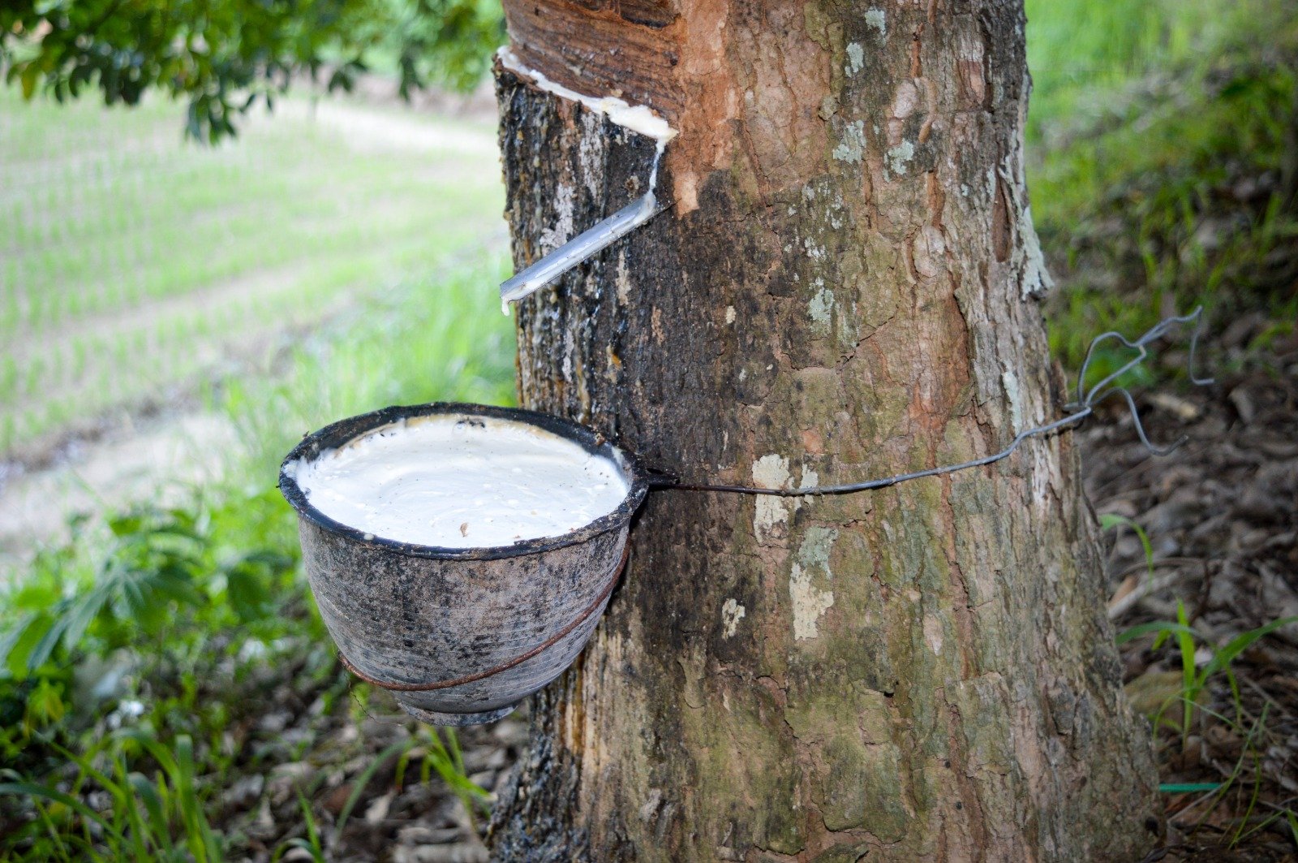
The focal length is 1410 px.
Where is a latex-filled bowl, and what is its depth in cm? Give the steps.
Pixel: (461, 593)
Edge pixels: (308, 575), (607, 596)
Span in pixels = sqrt((607 - 308)^2 + (596 - 575)^2) = 300 px
Physical span ≈ 11.4 cm
Depth = focal length * physical span / span in pixels = 1410 * 11.4 / 300 = 53.6 cm
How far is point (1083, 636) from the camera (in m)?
0.626
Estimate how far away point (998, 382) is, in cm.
58.2
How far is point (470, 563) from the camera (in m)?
0.514
